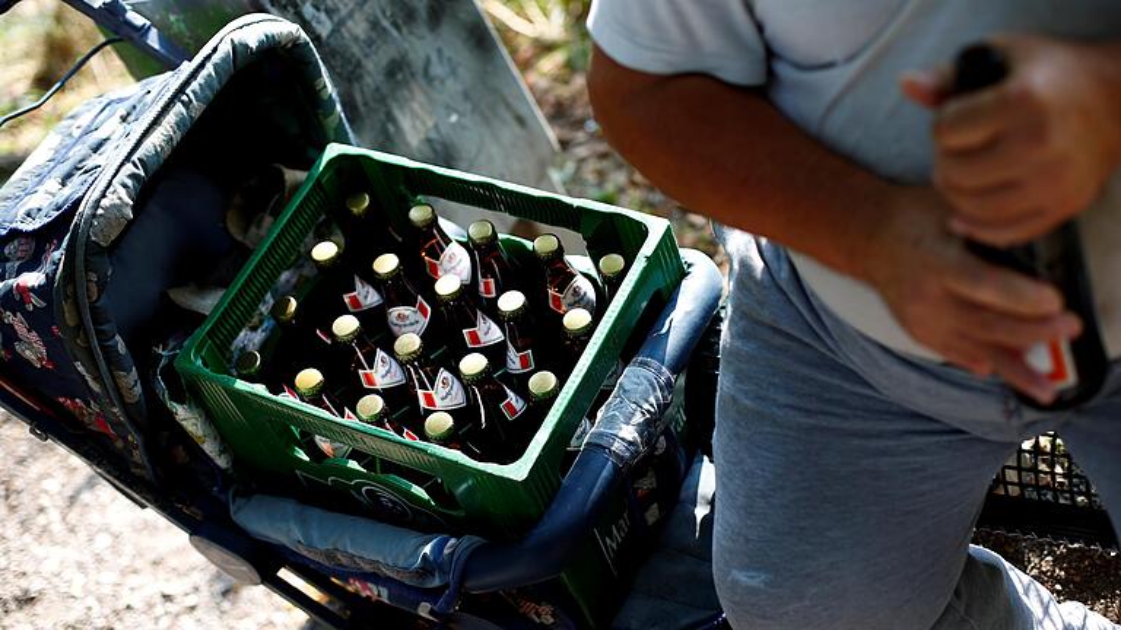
camera range to the beer bottle at pixel <1047, 266> - 3.8 ft.
further back: point <917, 439> or point <682, 323> - Point <682, 323>.
point <196, 411> to the beer bottle at pixel <1047, 266> straight line - 2.7 ft.
the green plastic crate at pixel <451, 468> camera distance - 5.1 ft.
the stroller handle bar at pixel <606, 442> z-depth - 5.2 ft.
